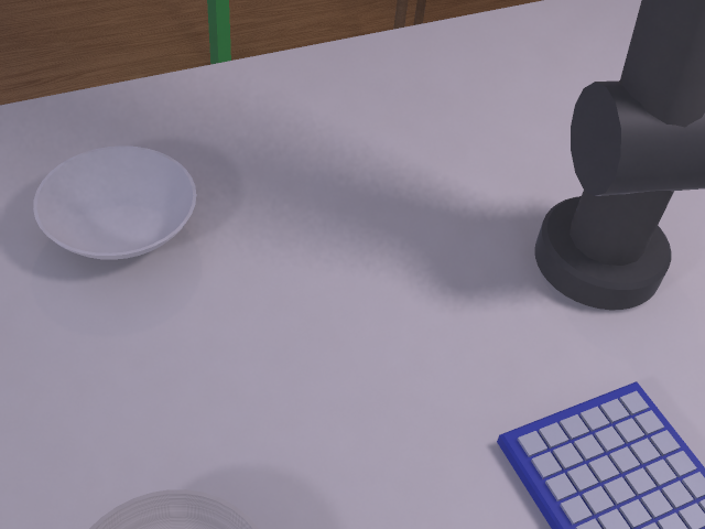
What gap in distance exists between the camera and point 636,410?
662 millimetres

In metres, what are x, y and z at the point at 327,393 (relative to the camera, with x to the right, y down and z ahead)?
(-0.019, 0.101, 0.671)

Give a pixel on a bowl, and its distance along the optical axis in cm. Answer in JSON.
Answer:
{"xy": [115, 202], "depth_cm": 78.9}

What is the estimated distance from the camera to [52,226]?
2.432ft

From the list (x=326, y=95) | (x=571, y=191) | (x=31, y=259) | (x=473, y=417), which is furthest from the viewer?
(x=326, y=95)

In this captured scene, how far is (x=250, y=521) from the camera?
1.824ft

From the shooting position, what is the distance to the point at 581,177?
2.286ft

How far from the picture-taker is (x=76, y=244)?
29.23 inches

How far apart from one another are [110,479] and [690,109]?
49.6cm

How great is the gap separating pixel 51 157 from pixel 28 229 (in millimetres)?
98

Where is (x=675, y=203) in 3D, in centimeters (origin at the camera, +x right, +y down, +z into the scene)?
(32.2, -6.1, 85.2)

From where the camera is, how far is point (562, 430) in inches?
25.40

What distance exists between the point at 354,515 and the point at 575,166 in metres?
0.331

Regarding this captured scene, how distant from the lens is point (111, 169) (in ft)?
2.617

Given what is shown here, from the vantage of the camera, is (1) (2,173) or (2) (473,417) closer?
(2) (473,417)

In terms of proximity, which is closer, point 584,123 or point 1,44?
point 584,123

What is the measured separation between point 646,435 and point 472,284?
195 mm

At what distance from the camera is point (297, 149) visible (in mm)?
864
